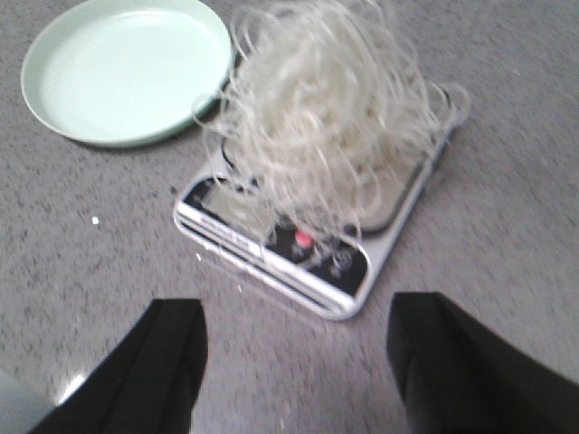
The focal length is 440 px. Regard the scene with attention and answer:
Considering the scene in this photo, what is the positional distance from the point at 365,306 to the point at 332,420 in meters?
0.07

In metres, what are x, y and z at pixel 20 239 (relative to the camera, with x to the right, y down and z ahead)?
(-0.199, 0.024, 0.336)

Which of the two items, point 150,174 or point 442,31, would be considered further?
point 442,31

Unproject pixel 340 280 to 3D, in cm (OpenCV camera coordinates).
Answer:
(3.5, 4.9, 29.2)

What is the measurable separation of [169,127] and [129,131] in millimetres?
39

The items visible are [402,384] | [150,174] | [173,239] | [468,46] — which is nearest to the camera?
[402,384]

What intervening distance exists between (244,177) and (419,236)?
0.446ft

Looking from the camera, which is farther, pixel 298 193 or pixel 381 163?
pixel 381 163

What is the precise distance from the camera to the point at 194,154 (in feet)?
1.21

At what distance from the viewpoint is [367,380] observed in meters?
0.28

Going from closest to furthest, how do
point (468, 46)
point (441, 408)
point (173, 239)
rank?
1. point (441, 408)
2. point (173, 239)
3. point (468, 46)

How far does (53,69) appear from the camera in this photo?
40.6cm

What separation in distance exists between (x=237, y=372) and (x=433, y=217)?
0.18 meters

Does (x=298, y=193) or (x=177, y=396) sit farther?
(x=298, y=193)

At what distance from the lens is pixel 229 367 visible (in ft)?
0.94

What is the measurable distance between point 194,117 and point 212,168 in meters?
0.06

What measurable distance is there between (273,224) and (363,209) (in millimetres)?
63

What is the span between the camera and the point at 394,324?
10.2cm

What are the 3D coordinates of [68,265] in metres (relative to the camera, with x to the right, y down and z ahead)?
(-0.158, 0.043, 0.325)

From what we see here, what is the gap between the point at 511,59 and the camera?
0.41m

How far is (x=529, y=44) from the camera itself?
424mm

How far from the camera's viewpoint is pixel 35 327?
0.996 ft

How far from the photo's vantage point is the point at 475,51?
0.42 meters
